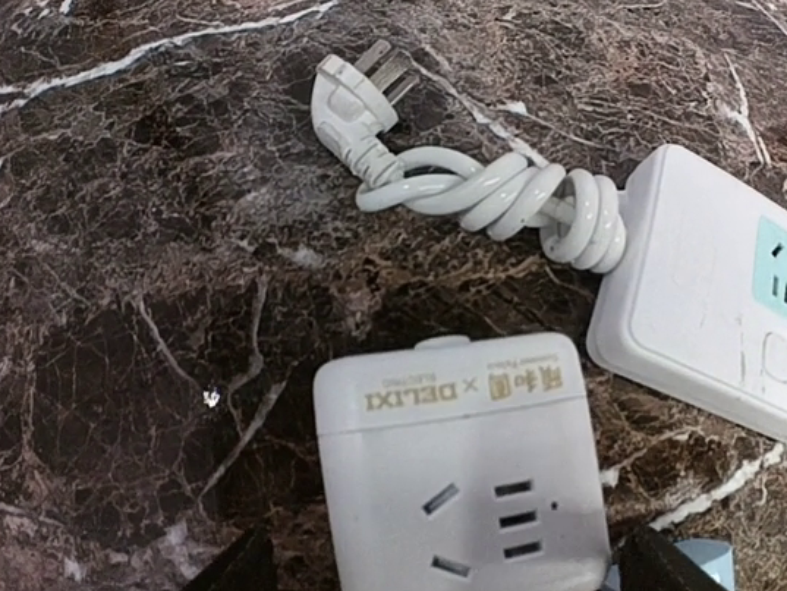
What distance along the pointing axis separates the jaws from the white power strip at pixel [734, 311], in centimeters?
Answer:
6.4 cm
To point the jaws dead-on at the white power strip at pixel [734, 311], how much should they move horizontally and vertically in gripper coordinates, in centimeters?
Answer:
right by 8.9 cm, up by 2.5 cm
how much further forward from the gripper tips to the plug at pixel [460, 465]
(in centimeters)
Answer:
0.8 cm
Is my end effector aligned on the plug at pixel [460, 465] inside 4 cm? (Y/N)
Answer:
Y
